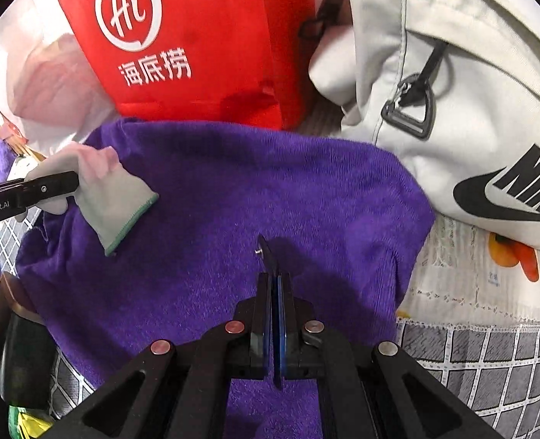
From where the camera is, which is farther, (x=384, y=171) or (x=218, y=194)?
(x=218, y=194)

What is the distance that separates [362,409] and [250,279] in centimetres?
11.3

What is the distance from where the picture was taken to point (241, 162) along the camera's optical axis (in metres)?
0.18

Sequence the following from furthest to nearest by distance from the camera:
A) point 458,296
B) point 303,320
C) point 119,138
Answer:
point 119,138
point 458,296
point 303,320

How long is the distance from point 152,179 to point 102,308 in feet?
0.41

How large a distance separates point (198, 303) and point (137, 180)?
4.77 inches

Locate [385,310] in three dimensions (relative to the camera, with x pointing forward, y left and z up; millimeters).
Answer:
(101, -57, -45)

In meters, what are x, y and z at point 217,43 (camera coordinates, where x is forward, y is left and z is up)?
(0.124, 0.036, 0.118)

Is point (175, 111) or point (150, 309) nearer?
point (150, 309)

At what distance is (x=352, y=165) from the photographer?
14.5 cm

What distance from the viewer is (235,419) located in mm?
102

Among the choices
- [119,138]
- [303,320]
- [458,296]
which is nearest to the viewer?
[303,320]

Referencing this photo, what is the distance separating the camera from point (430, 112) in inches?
4.08

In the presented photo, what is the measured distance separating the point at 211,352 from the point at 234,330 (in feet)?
0.04

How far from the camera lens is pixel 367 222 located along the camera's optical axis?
131 mm

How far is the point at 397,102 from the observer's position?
0.381ft

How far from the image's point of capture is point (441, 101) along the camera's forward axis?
96mm

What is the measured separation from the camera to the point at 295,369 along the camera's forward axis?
0.208 feet

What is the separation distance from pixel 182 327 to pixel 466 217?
0.22 meters

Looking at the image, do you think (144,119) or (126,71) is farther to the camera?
(144,119)

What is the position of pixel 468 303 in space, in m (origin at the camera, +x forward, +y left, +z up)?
(0.117, -0.141, -0.060)

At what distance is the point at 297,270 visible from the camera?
0.14 metres

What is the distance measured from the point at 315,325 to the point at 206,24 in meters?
0.18
